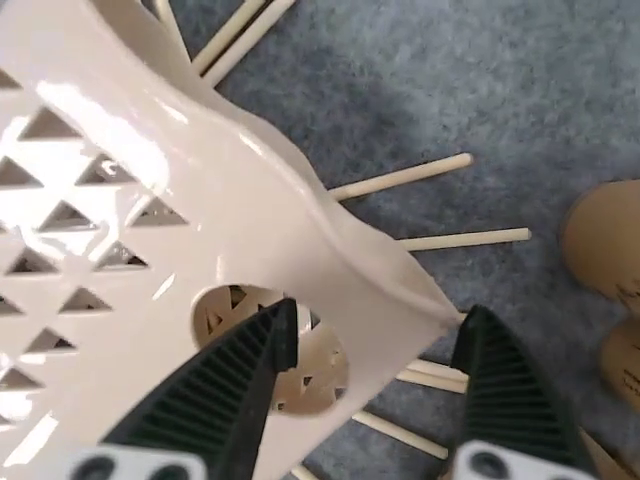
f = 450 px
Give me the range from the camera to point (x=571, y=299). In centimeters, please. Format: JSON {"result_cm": 22.7}
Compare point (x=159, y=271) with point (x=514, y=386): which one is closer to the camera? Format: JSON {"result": "point (x=514, y=386)"}
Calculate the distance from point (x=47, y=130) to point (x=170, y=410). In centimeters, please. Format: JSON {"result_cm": 8.0}
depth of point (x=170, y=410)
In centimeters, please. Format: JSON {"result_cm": 8.8}
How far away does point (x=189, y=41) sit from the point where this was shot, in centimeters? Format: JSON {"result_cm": 18.8}
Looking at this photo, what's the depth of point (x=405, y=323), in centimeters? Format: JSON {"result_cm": 14.0}
